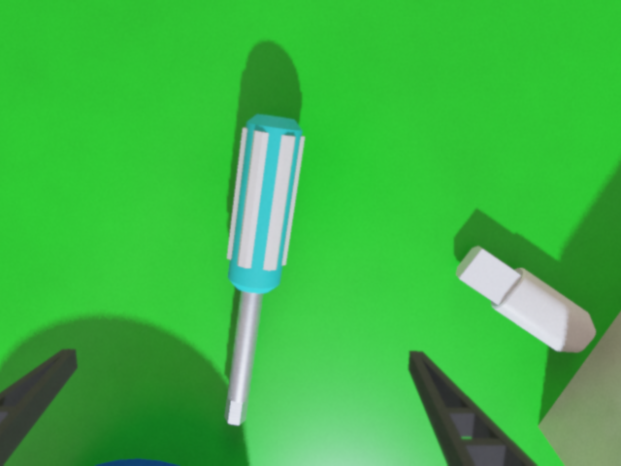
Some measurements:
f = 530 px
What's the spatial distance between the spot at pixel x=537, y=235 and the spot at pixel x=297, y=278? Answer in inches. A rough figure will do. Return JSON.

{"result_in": 3}

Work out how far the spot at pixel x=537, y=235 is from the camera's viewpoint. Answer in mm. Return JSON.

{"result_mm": 195}

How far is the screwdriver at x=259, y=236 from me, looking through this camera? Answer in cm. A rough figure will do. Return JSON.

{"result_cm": 18}

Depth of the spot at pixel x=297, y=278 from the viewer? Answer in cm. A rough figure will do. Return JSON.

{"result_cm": 20}

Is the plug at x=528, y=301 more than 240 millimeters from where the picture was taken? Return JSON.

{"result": false}

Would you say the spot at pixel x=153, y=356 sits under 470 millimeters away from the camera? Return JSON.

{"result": true}

